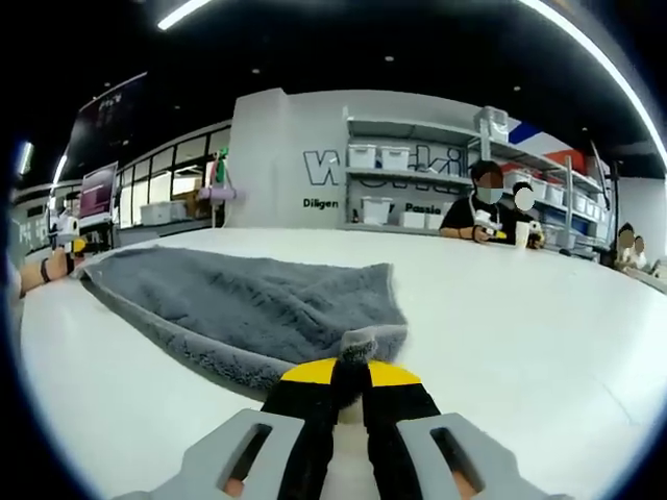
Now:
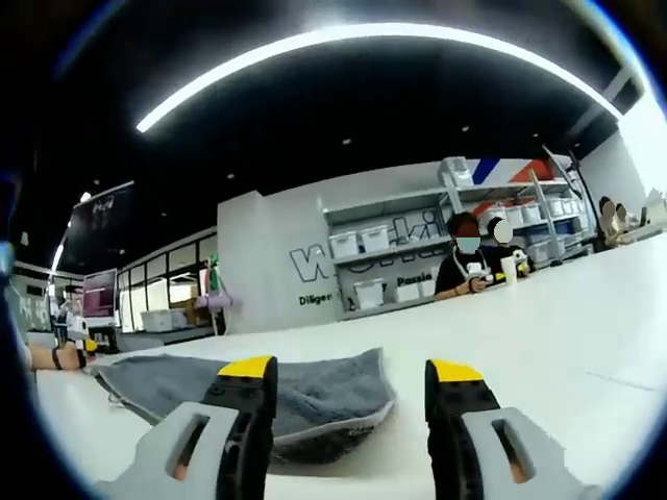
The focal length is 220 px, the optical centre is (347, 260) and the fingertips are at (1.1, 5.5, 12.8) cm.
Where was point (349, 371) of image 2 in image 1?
[355, 284]
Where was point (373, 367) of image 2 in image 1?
[381, 285]
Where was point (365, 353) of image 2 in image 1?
[373, 267]
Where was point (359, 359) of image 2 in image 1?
[366, 272]
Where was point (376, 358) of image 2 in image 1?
[385, 276]
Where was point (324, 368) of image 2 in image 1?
[326, 273]
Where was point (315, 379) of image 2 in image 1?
[315, 286]
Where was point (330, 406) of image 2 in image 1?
[334, 323]
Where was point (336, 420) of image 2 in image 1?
[337, 342]
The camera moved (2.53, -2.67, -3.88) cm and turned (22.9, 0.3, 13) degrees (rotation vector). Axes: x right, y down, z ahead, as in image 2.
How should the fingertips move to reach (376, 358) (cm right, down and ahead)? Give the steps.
Match in image 1: (385, 276)
Lens distortion: too large to triangulate
Depth ≈ 32.9 cm
Right of the camera ≈ 4.8 cm
Down from the camera ≈ 15.9 cm
Offset = (right, down, depth) - fingertips = (4.8, 15.9, 32.9) - (1.1, 5.5, 12.8) = (3.7, 10.4, 20.1) cm
Is that point where the fingertips would close? no
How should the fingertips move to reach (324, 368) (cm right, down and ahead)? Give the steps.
Match in image 1: (326, 273)
Lens distortion: too large to triangulate
Depth ≈ 34.8 cm
Right of the camera ≈ -3.9 cm
Down from the camera ≈ 18.7 cm
Offset = (right, down, depth) - fingertips = (-3.9, 18.7, 34.8) - (1.1, 5.5, 12.8) = (-5.0, 13.2, 22.0) cm
Is that point where the fingertips would close? no
